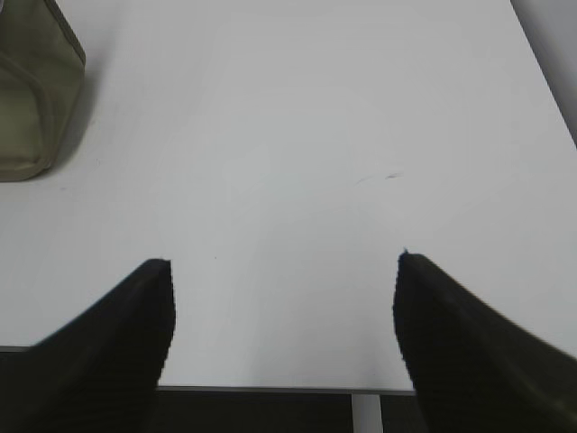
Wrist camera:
Query: Does the end effector need a leftward or rightward shift to align with the bag at (42, 59)?
Result: left
Query: Does the end effector need a leftward or rightward shift to align with the zipper at (70, 41)?
Result: left
Query: Looking down the gripper's axis, how far ahead of the tips is the zipper at (70, 41)? Give it in m.
Result: around 0.319 m
Query: Along the approach axis, how far is the bag at (42, 59) ahead of the jaws? Give it in m.
Result: around 0.284 m
